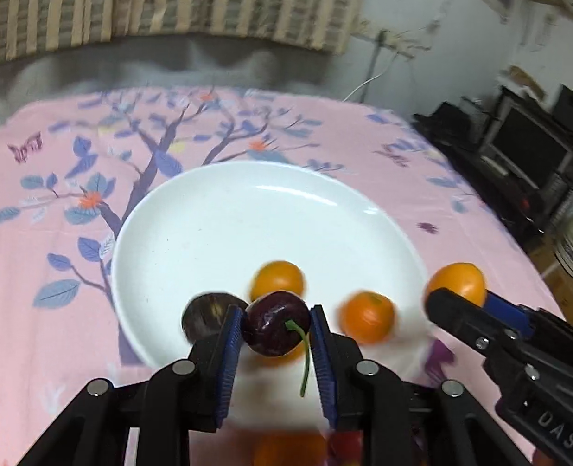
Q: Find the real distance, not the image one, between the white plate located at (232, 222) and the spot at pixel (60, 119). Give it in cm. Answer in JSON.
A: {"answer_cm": 37.1}
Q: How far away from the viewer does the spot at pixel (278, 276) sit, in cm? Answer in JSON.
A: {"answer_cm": 18.9}
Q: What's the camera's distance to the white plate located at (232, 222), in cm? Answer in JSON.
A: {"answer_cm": 26.2}
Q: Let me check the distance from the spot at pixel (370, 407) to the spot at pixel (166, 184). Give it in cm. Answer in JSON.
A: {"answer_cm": 23.7}
